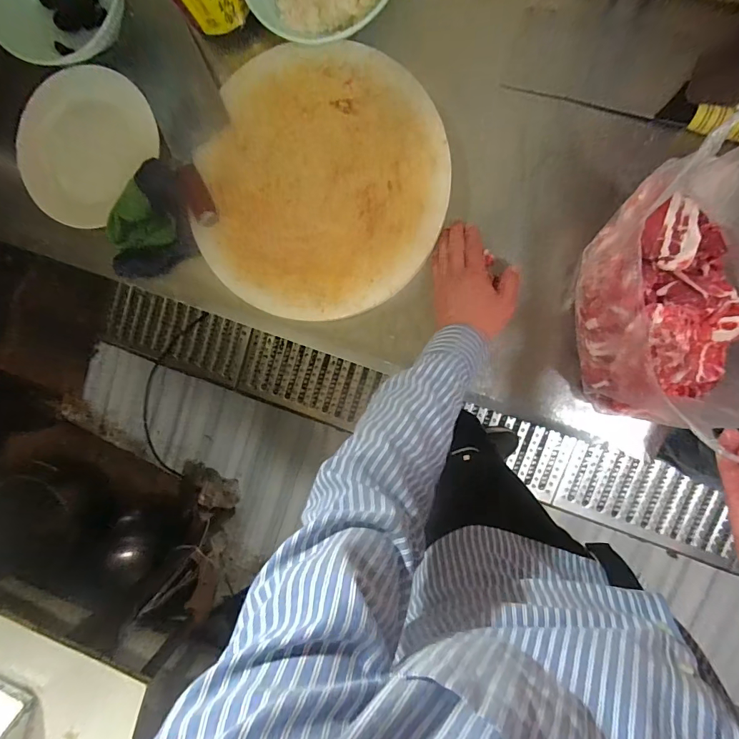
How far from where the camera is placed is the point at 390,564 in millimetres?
314

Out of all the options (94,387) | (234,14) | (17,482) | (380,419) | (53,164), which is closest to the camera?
(380,419)

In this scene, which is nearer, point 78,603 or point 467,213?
point 467,213

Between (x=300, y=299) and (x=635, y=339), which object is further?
(x=300, y=299)

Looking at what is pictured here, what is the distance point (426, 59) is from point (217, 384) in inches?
49.72

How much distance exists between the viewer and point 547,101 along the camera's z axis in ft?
1.87

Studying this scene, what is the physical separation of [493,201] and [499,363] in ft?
0.76

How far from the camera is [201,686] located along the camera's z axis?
216mm

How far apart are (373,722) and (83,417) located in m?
1.78

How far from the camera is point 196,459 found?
1.53 meters

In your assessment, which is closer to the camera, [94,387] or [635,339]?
[635,339]

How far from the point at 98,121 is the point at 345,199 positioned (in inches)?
17.80

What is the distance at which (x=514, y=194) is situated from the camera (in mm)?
581

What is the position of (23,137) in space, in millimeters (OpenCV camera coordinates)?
(-558, -374, 668)

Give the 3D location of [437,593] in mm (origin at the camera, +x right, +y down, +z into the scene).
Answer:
(79, 260, 481)

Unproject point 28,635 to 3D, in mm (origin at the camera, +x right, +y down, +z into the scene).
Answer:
(-690, 536, 837)

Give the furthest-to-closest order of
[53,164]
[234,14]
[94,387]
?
1. [94,387]
2. [53,164]
3. [234,14]

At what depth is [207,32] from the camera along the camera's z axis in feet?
1.96

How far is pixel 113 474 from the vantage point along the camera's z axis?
154.3 cm

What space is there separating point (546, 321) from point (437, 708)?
51.3 cm

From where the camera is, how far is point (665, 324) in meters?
0.45

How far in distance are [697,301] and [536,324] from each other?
190 millimetres

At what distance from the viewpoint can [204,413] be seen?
1.55m
